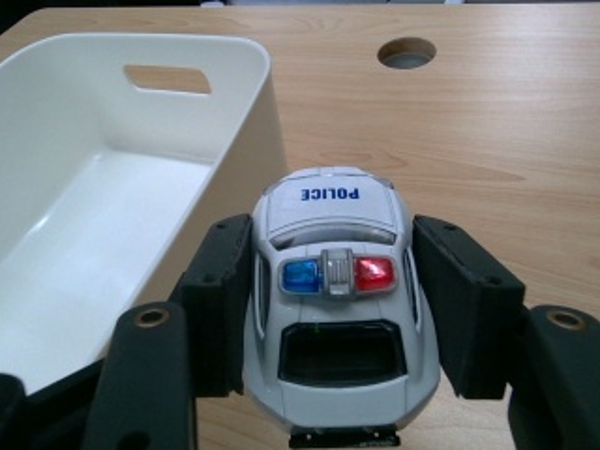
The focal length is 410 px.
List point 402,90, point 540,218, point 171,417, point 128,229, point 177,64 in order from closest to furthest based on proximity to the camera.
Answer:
point 171,417
point 540,218
point 177,64
point 128,229
point 402,90

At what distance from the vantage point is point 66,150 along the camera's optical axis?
0.316 metres

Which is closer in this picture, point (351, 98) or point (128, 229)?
point (128, 229)

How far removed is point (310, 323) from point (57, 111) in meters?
0.306

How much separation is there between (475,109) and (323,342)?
0.273 meters

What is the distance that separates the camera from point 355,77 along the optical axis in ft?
1.140

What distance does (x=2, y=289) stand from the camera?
10.68 inches

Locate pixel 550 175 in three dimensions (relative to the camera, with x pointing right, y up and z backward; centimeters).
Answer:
(15.5, 3.1, -25.2)

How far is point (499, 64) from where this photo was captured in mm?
326

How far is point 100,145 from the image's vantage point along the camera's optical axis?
337mm

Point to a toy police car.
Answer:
(336, 310)

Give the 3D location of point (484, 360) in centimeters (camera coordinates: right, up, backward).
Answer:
(3.5, -2.5, -7.6)

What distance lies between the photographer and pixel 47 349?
0.237 m

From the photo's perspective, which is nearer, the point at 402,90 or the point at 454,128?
the point at 454,128

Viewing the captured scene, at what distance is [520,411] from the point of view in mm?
71

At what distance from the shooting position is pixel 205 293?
7.3 cm

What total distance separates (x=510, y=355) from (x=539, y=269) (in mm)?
167

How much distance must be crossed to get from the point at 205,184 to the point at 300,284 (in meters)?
0.094
